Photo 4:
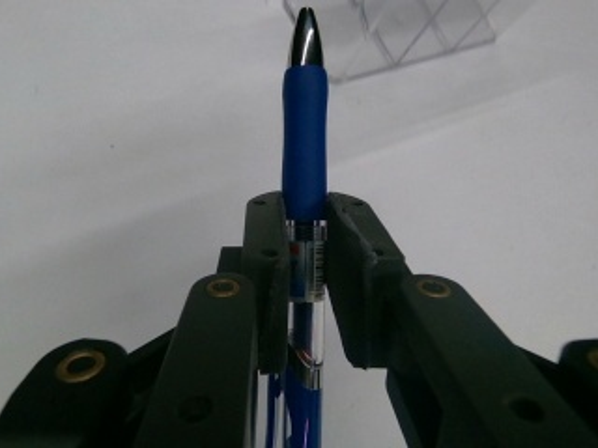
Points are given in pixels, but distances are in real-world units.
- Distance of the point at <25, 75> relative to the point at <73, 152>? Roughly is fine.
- 41 mm
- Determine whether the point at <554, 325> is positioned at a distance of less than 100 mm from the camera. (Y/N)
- N
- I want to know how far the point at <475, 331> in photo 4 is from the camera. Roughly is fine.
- 64 mm
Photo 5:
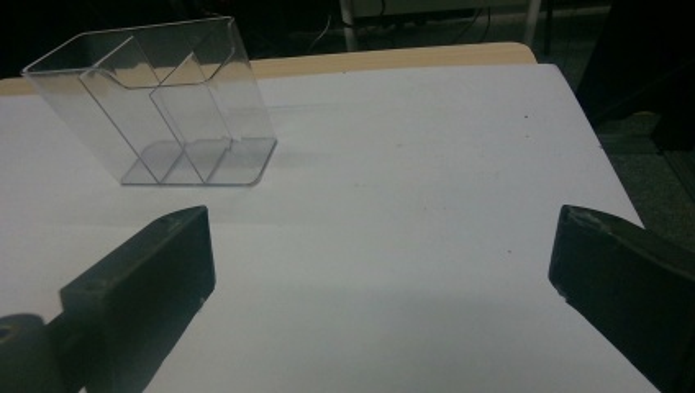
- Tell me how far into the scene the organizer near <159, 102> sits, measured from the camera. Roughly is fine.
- 228 mm
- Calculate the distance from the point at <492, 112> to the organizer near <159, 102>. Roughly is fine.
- 246 mm
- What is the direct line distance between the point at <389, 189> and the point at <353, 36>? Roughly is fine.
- 1503 mm
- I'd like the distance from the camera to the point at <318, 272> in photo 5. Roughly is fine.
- 208 mm
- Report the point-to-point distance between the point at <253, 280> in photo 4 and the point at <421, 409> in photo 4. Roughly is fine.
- 36 mm
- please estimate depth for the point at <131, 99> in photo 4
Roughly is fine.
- 174 mm
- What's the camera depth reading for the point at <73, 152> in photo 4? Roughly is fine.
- 160 mm
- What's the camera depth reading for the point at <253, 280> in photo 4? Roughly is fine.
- 76 mm
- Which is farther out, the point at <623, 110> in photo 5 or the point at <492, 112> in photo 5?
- the point at <623, 110> in photo 5
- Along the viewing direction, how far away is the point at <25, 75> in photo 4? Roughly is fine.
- 163 mm
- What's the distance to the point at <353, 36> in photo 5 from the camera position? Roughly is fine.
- 1573 mm
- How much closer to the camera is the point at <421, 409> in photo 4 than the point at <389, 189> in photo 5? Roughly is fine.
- 178 mm
